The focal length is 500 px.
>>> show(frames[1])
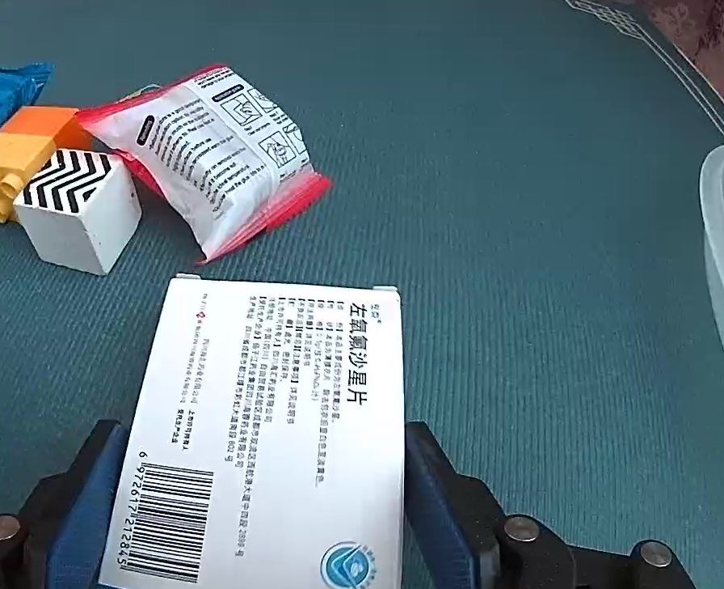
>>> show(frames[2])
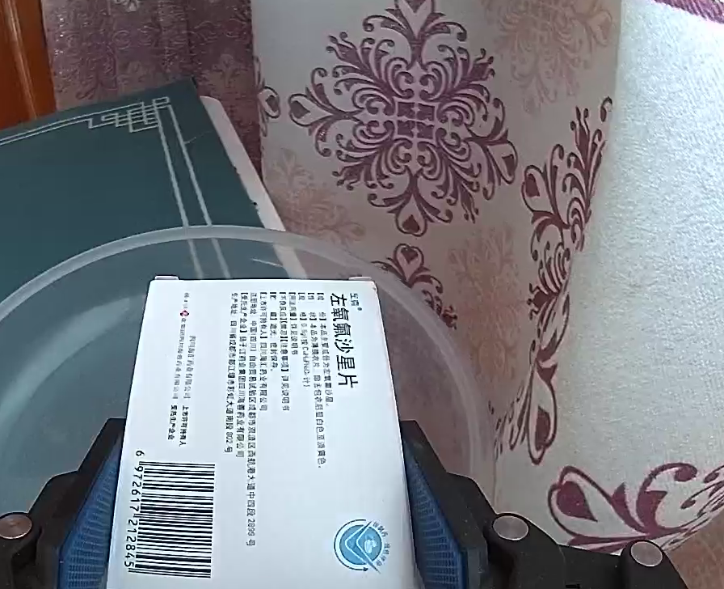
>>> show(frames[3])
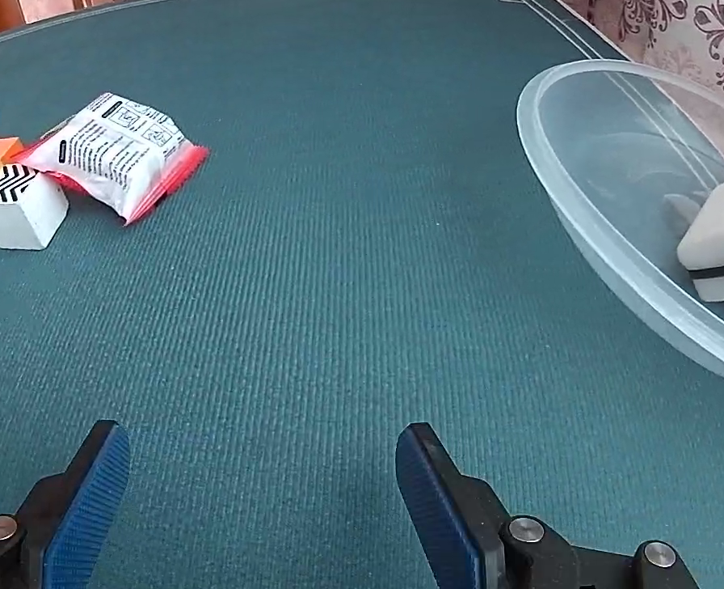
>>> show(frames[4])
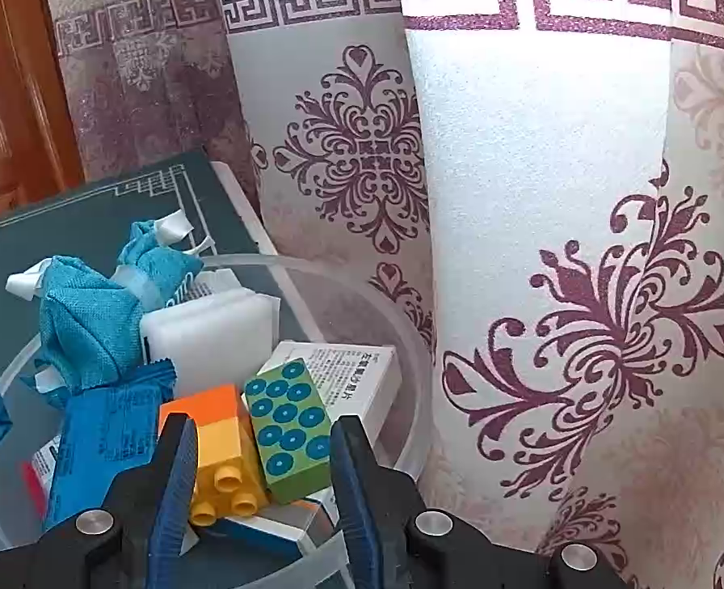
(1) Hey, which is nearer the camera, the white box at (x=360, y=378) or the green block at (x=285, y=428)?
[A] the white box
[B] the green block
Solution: B
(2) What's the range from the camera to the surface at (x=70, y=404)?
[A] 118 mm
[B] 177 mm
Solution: B
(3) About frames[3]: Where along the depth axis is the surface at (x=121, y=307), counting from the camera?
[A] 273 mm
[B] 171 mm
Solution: B
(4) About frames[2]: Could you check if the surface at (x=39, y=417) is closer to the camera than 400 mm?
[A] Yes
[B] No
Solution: A
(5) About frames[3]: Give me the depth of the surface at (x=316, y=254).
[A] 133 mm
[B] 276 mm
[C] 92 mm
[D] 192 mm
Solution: D
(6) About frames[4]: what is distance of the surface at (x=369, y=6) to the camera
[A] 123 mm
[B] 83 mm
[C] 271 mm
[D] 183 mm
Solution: C
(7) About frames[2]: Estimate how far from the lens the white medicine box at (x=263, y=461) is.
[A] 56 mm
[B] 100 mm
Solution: B
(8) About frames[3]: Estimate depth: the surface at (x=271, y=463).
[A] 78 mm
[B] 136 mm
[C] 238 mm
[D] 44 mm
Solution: B
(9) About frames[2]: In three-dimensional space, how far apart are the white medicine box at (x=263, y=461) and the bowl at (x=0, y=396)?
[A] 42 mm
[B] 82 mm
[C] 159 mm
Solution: C
